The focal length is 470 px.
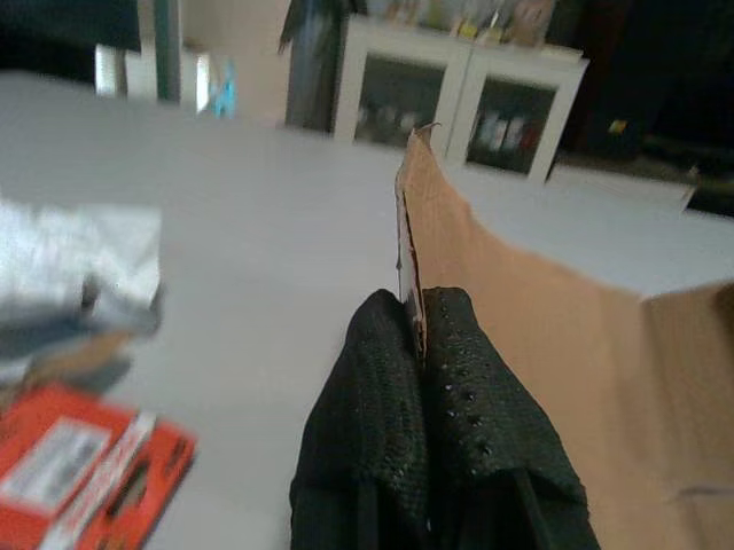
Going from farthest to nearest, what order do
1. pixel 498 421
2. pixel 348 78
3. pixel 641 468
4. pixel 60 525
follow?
pixel 348 78 → pixel 641 468 → pixel 60 525 → pixel 498 421

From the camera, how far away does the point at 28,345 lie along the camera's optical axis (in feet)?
0.65

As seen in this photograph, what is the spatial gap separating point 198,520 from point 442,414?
0.445 feet

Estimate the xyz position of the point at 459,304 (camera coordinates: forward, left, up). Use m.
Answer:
(0.080, -0.016, -0.005)

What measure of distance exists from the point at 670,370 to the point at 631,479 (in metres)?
0.06

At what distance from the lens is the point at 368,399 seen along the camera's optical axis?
62 millimetres

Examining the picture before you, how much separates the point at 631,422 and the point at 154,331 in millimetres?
234

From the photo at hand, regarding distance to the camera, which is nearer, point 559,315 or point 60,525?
point 60,525

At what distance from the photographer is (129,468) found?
0.16 metres

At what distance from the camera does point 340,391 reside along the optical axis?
0.07 m

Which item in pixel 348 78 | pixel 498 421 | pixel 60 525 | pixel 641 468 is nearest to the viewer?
pixel 498 421

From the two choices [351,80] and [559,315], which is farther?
[351,80]

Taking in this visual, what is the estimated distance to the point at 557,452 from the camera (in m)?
0.06

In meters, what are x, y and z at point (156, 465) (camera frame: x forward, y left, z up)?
(0.163, 0.075, -0.068)

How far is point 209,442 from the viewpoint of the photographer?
0.19 metres

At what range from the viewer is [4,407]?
6.32 inches

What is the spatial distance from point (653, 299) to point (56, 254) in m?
0.29

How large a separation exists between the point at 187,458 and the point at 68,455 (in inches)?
1.52

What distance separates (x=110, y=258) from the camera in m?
0.22

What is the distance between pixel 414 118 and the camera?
4.297 ft

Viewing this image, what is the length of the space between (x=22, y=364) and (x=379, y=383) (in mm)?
180

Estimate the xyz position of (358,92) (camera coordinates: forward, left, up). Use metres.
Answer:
(1.251, 0.029, 0.491)

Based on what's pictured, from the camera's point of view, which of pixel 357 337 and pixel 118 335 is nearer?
pixel 357 337
